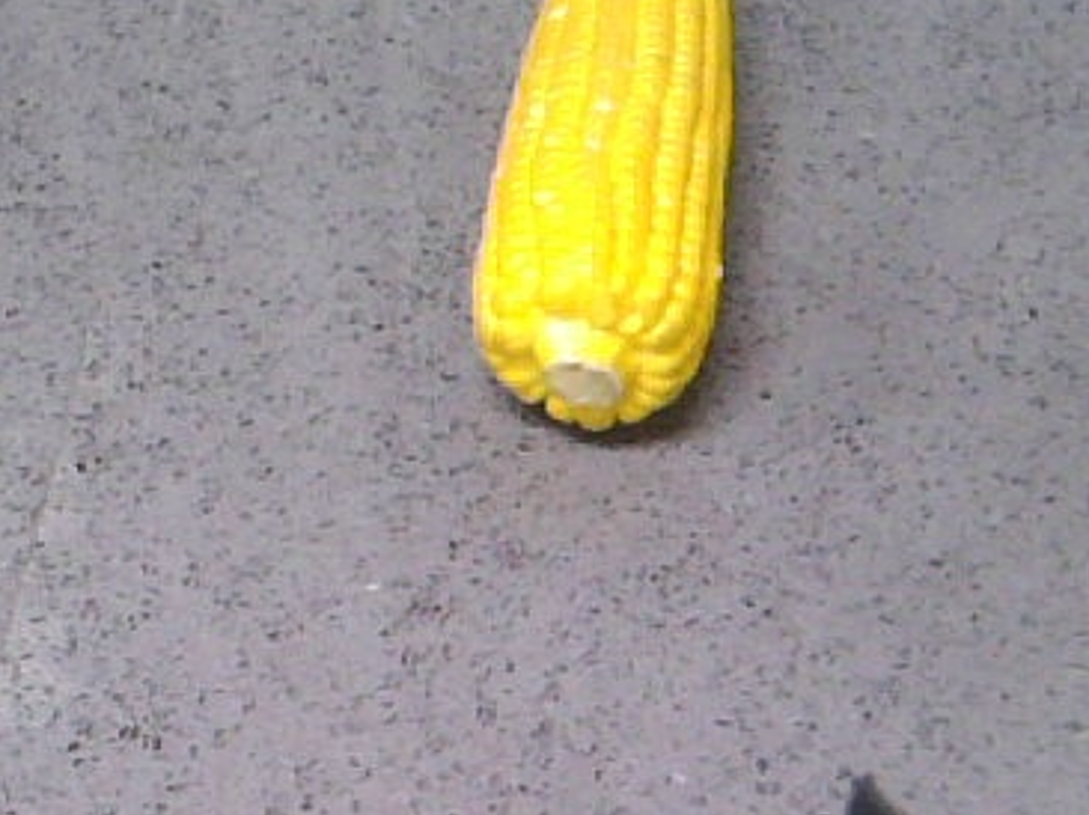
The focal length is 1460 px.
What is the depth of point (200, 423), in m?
0.327
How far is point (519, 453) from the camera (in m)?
0.321
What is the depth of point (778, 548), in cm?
30.6
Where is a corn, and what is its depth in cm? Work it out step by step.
Pixel: (596, 266)
Opposite edges: (505, 141), (727, 158)
Apparent size = √((727 - 505)² + (158 - 141)²) = 223 px
Physical size ≈ 4.8 cm
Depth = focal length · physical size / apparent size = 1460 · 4.8 / 223 = 31.4 cm
